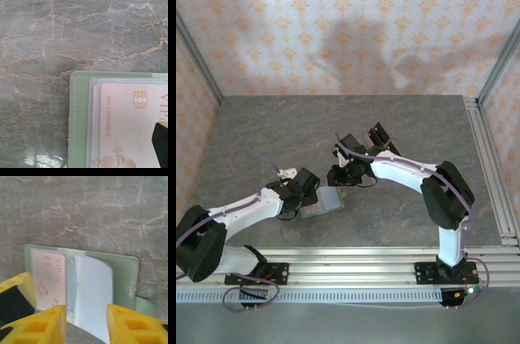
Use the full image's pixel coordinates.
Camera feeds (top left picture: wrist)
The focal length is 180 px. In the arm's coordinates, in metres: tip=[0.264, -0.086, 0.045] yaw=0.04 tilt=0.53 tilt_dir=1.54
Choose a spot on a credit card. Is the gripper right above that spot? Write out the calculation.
Credit card: at (133, 133)
Going straight down, the gripper lands at: (63, 117)
Gap right in the picture ≈ 0.047 m
Gap up in the picture ≈ -0.011 m
Picture right, in the arm's axes = (cos(yaw), sin(yaw)) = (cos(0.04), sin(0.04)) = (0.999, 0.040)
Picture up, in the arm's axes = (-sin(yaw), cos(yaw)) = (-0.040, 0.999)
Move = gap right · picture right + gap up · picture up = 0.047 · (0.999, 0.040) + (-0.011) · (-0.040, 0.999) = (0.047, -0.009) m
New position = tip + move = (0.264, -0.086) + (0.047, -0.009) = (0.311, -0.095) m
Length of the move = √(0.047² + (-0.009)²) = 0.048 m
Lined up (within 0.02 m)? 0.048 ≥ 0.02, so no
